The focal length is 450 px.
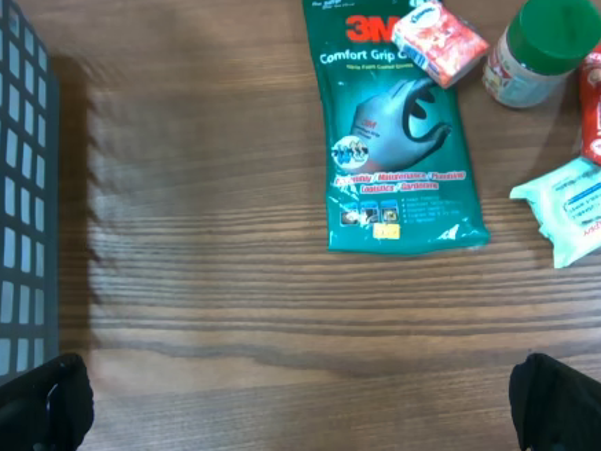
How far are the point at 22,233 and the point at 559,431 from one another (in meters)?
0.347

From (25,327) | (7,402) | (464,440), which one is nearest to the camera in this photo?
(7,402)

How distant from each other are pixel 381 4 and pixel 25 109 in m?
0.328

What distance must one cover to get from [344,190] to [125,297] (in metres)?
0.210

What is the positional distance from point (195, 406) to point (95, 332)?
10.7cm

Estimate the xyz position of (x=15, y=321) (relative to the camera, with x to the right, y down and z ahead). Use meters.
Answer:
(-0.191, 0.064, 0.302)

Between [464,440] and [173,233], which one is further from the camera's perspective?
[173,233]

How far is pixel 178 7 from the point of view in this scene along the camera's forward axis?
456 mm

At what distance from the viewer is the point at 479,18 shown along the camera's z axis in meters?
0.444

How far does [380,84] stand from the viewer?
0.406 m

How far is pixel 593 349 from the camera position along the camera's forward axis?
36.7 cm

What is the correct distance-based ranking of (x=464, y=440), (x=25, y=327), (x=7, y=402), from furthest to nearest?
(x=464, y=440), (x=25, y=327), (x=7, y=402)

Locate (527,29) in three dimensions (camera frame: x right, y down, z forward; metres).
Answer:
(0.178, -0.154, 0.342)

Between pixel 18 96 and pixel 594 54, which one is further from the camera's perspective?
pixel 594 54

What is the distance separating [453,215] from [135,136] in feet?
0.982

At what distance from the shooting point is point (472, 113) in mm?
419

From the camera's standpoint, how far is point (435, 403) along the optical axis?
14.24 inches

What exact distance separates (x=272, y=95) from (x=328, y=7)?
0.336 ft

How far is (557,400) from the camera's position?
8.2 centimetres

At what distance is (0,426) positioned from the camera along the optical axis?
70 mm

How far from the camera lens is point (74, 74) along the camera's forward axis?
44.1cm

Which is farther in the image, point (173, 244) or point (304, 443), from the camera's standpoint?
point (173, 244)

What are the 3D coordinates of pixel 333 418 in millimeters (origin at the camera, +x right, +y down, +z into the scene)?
(27, 156, 361)
